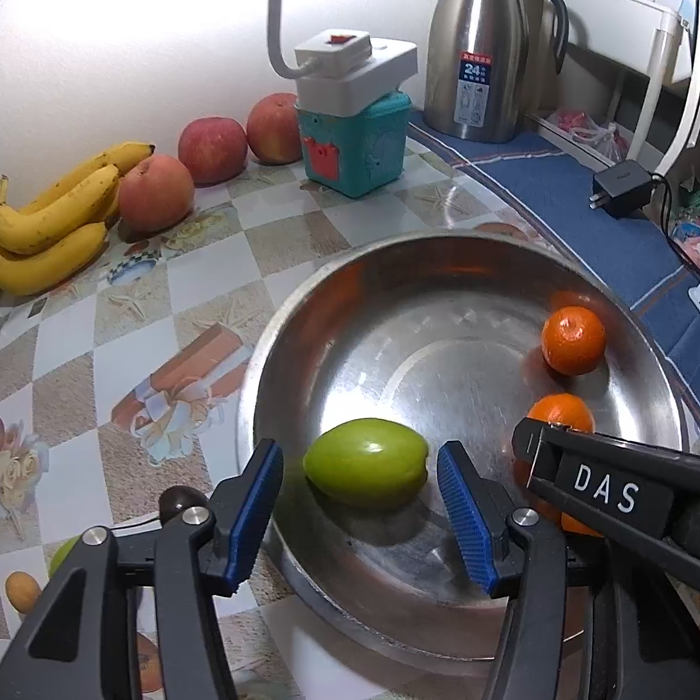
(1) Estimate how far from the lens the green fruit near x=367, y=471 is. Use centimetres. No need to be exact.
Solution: That's 13 cm.
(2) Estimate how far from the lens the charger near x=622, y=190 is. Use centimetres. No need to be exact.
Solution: That's 26 cm.
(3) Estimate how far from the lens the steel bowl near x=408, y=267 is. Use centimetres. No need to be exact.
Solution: That's 21 cm.
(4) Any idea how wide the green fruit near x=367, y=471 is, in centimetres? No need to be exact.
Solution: I'd estimate 5 cm.
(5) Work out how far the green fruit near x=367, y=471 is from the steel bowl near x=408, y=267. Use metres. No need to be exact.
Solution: They're about 0.13 m apart.
